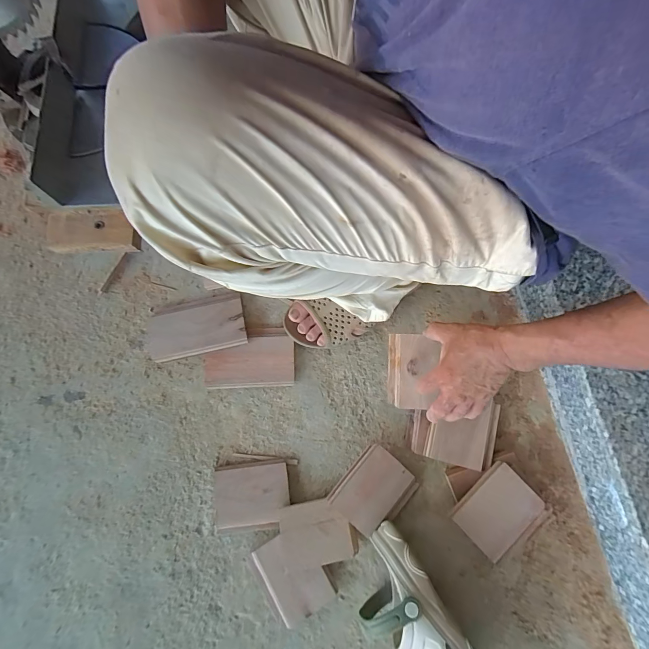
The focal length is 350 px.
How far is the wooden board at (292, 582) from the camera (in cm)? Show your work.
Edge pixels: (272, 539), (314, 613)
True size ≈ 12.7 cm
Size in pixels = √((314 - 272)² + (613 - 539)²) = 85 px
Depth = focal length · true size / size in pixels = 350 · 12.7 / 85 = 52.3 cm
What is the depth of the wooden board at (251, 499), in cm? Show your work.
Edge pixels: (213, 495), (289, 495)
True size ≈ 11.9 cm
Size in pixels = 289 - 213 = 76 px
Depth = focal length · true size / size in pixels = 350 · 11.9 / 76 = 54.8 cm
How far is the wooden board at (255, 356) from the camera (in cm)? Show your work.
Edge pixels: (202, 360), (294, 356)
True size ≈ 15.6 cm
Size in pixels = √((294 - 202)² + (360 - 356)²) = 92 px
Depth = focal length · true size / size in pixels = 350 · 15.6 / 92 = 59.3 cm
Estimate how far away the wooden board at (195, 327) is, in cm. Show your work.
Edge pixels: (143, 340), (243, 316)
True size ≈ 17.8 cm
Size in pixels = √((243 - 143)² + (340 - 316)²) = 103 px
Depth = focal length · true size / size in pixels = 350 · 17.8 / 103 = 60.5 cm
